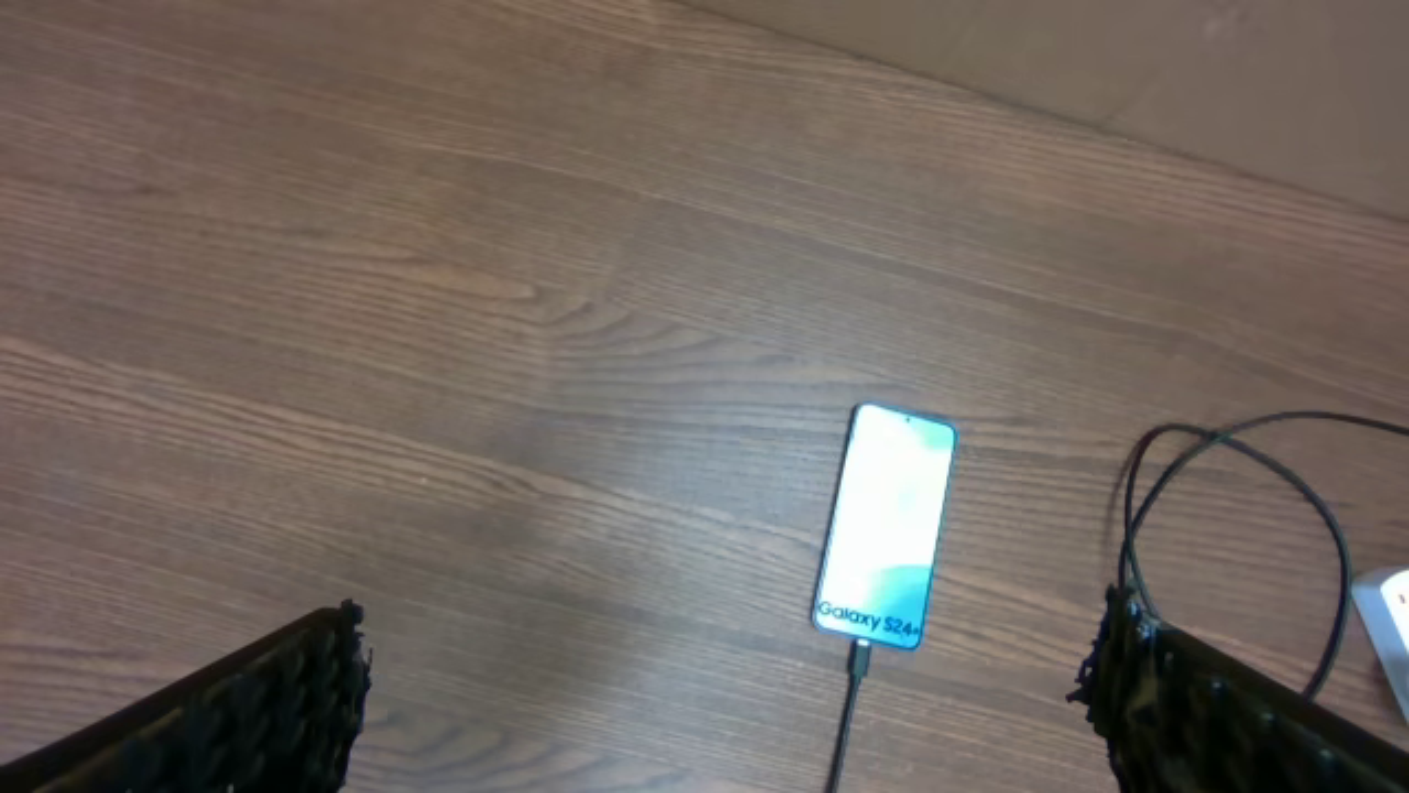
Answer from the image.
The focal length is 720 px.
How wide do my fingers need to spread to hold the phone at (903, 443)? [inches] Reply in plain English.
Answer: A grasp on the phone at (903, 443) requires a jaw opening of about 3.0 in.
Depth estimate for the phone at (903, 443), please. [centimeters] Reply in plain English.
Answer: The estimated depth of the phone at (903, 443) from the camera is 50.1 cm.
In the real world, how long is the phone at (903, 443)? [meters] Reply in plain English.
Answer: The real-world length of the phone at (903, 443) comes to approximately 0.156 m.
